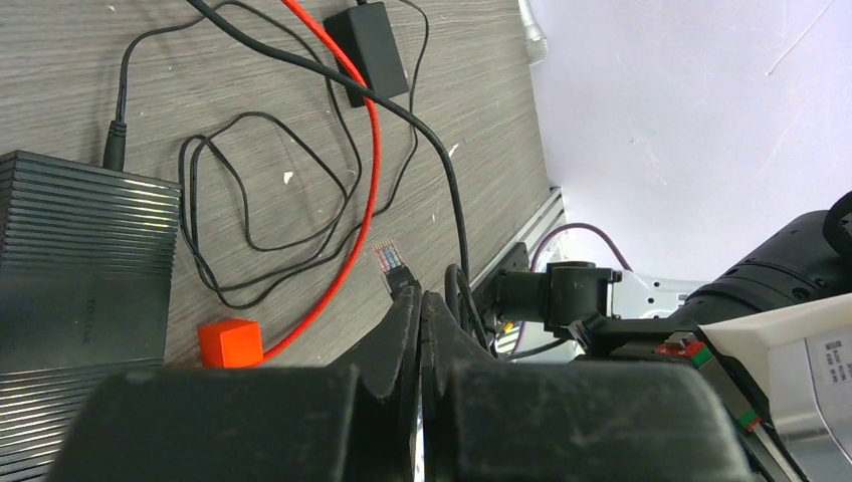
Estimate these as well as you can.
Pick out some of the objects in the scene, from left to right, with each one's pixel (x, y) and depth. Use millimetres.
1. black finned metal box: [86, 252]; 189 mm
2. thin black cable: [115, 147]; 207 mm
3. orange cube: [232, 343]; 246 mm
4. black power adapter: [364, 32]; 331 mm

